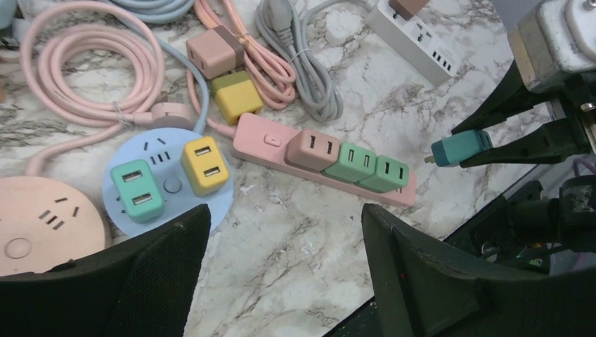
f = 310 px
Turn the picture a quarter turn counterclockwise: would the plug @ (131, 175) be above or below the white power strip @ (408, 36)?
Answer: below
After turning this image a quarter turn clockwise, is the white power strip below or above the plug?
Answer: below
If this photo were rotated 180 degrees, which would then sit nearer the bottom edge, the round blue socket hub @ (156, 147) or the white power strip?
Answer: the white power strip
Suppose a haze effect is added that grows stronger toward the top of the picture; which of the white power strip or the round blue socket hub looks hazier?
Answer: the white power strip
